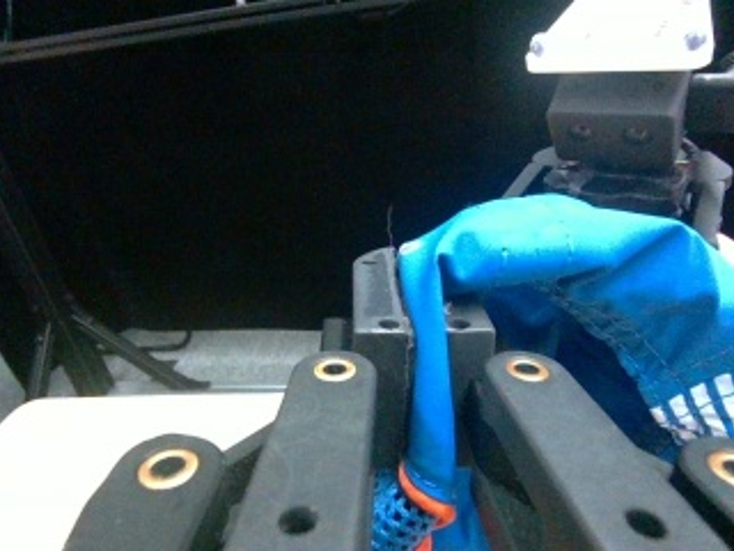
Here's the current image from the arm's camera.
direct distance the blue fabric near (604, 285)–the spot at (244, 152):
1.3 m
